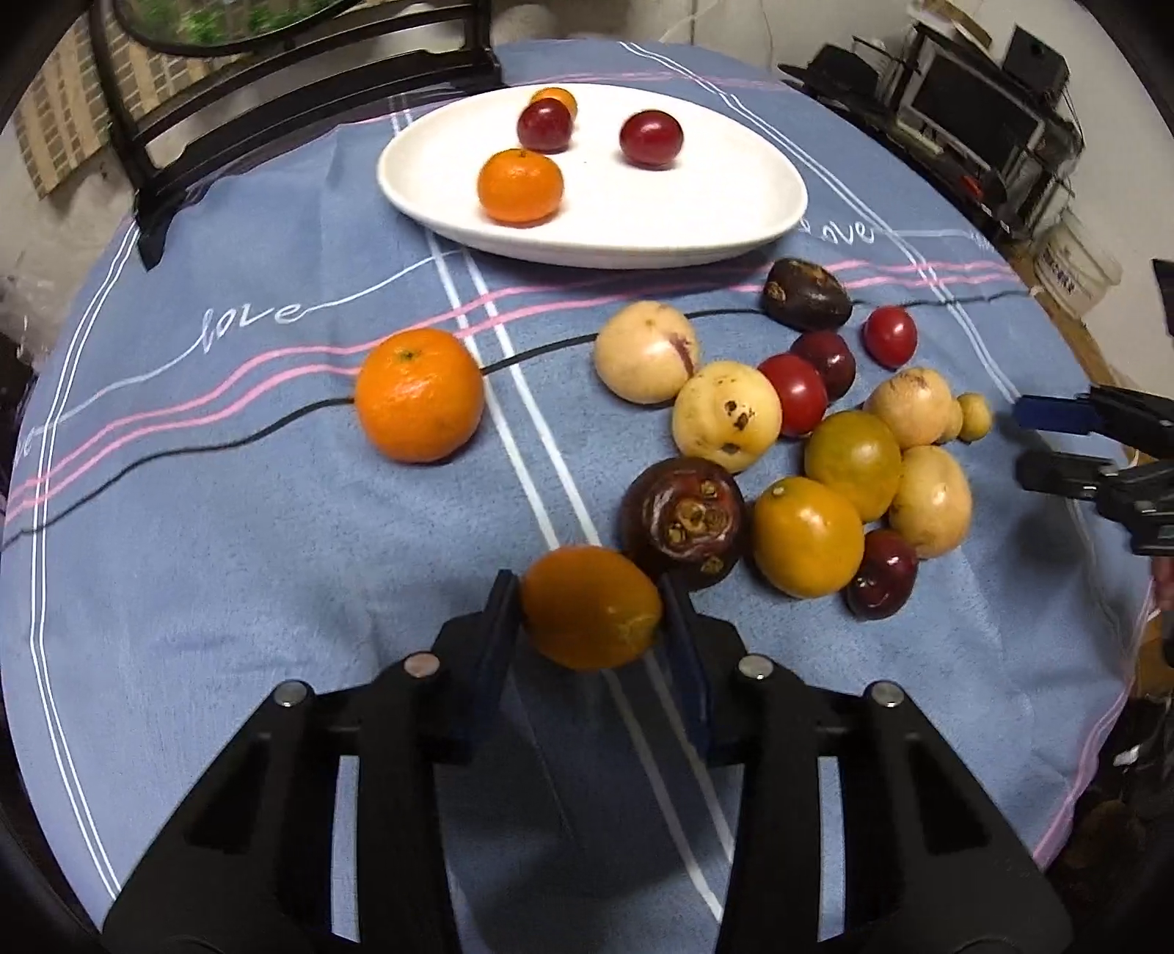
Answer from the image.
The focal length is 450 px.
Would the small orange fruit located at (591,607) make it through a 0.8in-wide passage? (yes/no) no
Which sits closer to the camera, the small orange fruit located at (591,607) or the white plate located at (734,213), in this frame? Should be the small orange fruit.
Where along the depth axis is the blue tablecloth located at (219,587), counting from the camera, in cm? 12cm from the camera.
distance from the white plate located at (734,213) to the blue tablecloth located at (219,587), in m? Best guess: 0.31m.
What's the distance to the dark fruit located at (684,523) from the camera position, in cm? Roughly 13cm from the viewpoint.
